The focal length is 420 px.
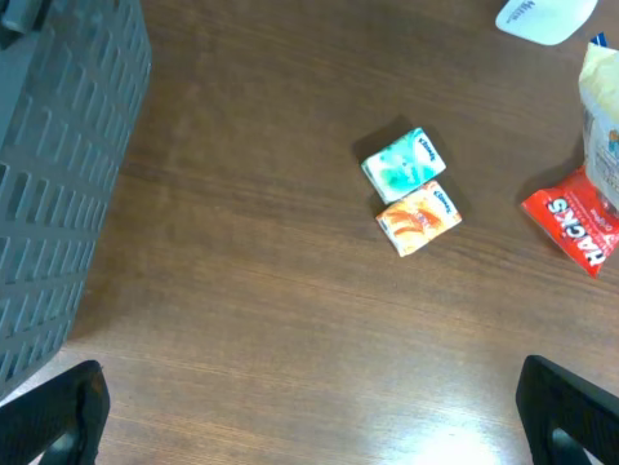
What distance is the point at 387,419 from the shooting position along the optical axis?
0.454m

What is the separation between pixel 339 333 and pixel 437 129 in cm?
25.8

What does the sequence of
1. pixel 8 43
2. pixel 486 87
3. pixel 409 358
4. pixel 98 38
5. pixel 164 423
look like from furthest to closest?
pixel 486 87, pixel 409 358, pixel 164 423, pixel 98 38, pixel 8 43

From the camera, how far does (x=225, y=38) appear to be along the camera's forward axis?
460mm

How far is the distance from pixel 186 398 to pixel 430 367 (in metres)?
0.264

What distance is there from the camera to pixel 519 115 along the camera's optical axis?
1.632 feet

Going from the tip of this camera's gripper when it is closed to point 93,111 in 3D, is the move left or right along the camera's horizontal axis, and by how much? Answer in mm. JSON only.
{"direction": "left", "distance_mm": 152}

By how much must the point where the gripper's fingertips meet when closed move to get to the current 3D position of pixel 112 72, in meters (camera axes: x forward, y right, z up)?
(0.215, -0.146, 0.152)

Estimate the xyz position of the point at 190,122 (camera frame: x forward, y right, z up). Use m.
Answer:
(0.450, -0.127, 0.118)

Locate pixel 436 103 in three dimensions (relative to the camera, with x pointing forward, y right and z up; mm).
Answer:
(486, 148, 150)

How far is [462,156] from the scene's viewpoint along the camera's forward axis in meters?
0.485

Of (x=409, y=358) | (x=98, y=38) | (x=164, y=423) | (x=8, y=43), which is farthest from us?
(x=409, y=358)

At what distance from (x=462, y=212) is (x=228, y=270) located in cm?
27.1

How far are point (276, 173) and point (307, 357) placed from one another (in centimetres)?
20.0

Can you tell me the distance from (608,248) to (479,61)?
0.862 ft

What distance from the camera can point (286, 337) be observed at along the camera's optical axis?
447 millimetres

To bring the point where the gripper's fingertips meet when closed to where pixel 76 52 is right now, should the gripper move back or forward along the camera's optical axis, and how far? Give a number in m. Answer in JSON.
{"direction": "forward", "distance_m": 0.146}

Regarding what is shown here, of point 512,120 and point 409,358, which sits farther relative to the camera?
point 512,120

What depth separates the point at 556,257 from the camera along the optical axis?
19.32 inches

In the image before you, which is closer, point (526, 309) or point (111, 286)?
point (111, 286)

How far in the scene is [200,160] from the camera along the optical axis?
17.65 inches

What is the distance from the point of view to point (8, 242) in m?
0.225

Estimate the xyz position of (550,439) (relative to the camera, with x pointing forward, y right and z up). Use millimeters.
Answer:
(81, 48, -41)

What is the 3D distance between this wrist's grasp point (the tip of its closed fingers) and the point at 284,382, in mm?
372

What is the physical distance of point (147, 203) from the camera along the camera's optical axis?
1.440 ft

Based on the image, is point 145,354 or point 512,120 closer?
point 145,354

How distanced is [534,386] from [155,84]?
0.460m
